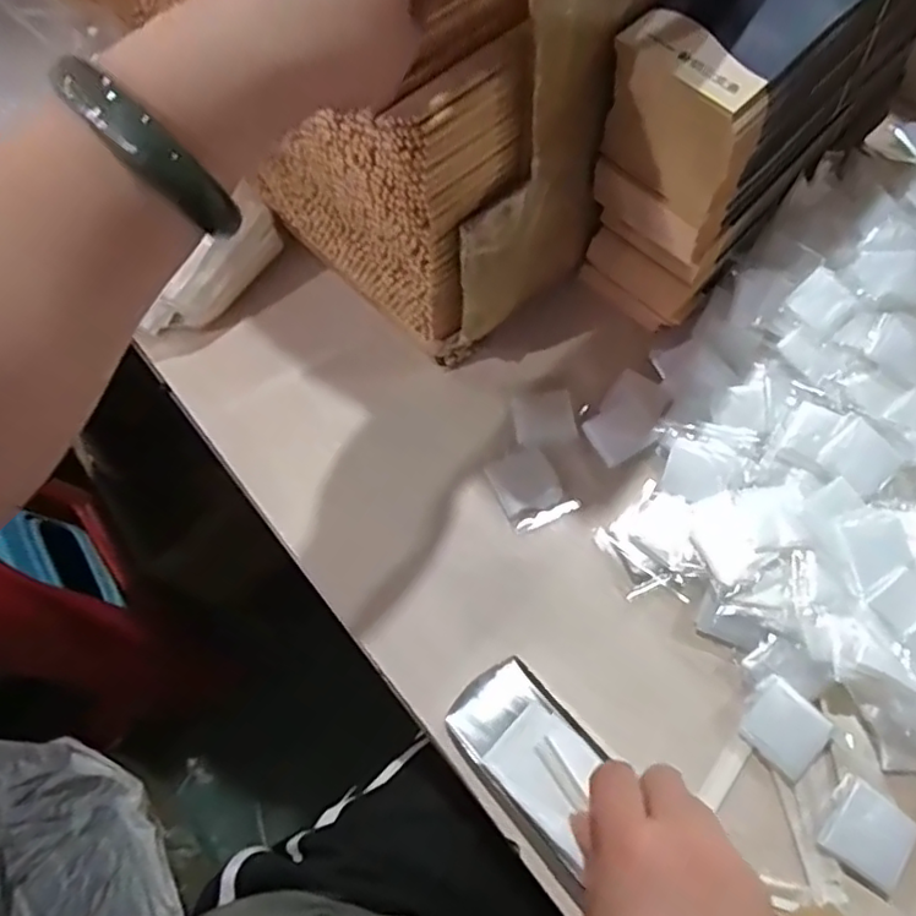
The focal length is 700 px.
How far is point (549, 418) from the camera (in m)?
0.48
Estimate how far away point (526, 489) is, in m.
0.46
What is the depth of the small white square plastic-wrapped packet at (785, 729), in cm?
38.7
